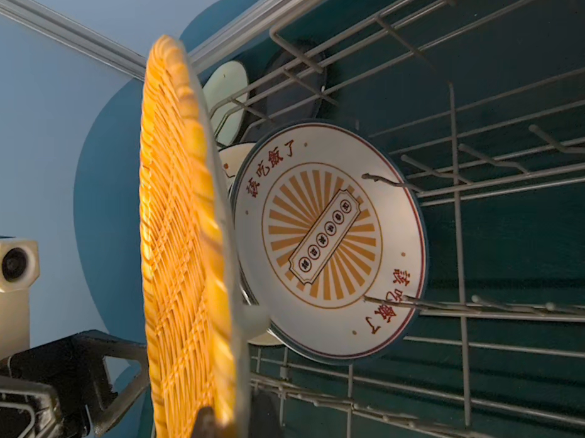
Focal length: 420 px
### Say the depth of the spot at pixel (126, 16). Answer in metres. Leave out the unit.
0.712

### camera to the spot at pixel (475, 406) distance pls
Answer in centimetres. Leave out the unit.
39.1

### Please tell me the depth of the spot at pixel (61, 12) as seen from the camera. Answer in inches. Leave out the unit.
28.0

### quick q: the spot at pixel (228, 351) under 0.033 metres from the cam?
No.

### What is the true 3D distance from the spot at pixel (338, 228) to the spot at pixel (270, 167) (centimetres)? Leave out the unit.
8.1

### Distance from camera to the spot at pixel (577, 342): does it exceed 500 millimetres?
No.

